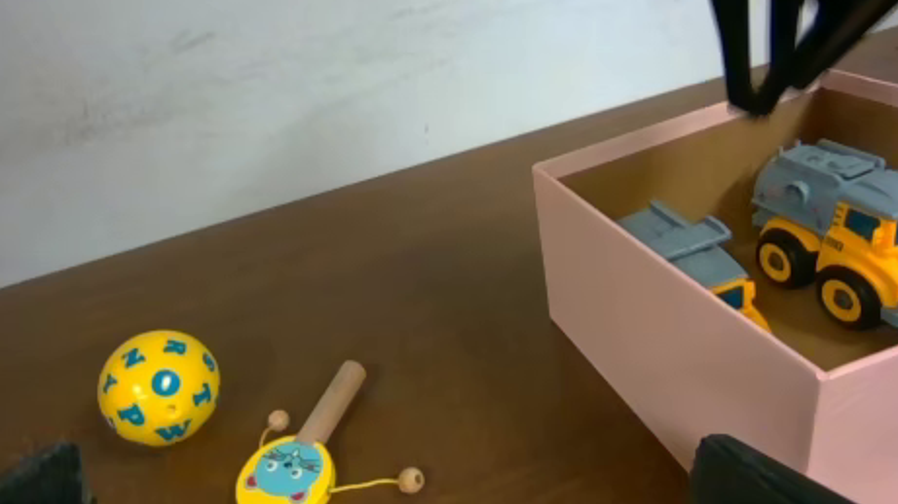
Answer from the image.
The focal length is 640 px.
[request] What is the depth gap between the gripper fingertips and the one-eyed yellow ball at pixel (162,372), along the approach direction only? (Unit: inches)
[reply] 7.8in forward.
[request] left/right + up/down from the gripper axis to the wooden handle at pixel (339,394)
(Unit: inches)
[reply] You'd move 1.2in left and 6.0in down.
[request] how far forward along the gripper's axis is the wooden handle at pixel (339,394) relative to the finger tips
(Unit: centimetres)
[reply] Approx. 20.8cm.
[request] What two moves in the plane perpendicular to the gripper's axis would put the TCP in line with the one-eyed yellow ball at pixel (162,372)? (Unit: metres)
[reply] Move the gripper 0.122m left and 0.132m down.
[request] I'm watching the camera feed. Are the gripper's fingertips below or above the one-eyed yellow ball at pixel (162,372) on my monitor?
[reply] In the camera image, the gripper's fingertips are below the one-eyed yellow ball at pixel (162,372).
